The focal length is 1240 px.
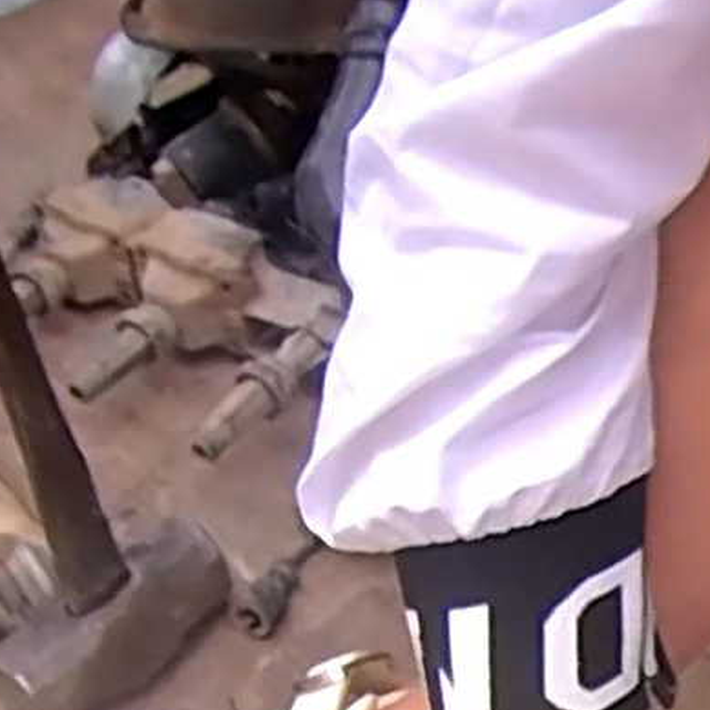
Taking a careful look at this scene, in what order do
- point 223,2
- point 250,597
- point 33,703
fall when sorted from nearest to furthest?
point 33,703 < point 250,597 < point 223,2

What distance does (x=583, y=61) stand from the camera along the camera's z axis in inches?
10.18

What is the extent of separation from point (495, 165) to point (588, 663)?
0.124 metres

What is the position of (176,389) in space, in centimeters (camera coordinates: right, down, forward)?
(-9.9, 1.9, 68.3)

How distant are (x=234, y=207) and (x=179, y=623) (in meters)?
0.284

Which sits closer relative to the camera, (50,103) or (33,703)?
(33,703)

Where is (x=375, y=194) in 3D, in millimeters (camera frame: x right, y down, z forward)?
(5, -41, 318)

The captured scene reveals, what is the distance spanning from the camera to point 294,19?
2.251 feet

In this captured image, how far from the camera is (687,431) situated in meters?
0.327

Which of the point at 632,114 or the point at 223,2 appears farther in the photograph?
the point at 223,2

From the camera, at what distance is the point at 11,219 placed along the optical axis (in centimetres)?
79.4

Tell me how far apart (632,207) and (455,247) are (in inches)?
1.72

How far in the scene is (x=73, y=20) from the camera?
3.474ft

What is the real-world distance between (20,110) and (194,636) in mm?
507

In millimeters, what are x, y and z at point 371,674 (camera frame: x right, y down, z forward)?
(6, 119, 462)

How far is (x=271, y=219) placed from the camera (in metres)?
0.745

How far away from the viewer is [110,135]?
0.801m

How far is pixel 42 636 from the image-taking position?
0.512 meters

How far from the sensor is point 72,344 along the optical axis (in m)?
0.715

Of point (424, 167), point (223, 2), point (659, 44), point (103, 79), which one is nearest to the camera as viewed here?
point (659, 44)

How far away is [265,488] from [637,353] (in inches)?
13.27

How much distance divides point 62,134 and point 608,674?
709 mm

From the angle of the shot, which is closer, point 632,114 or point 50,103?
point 632,114
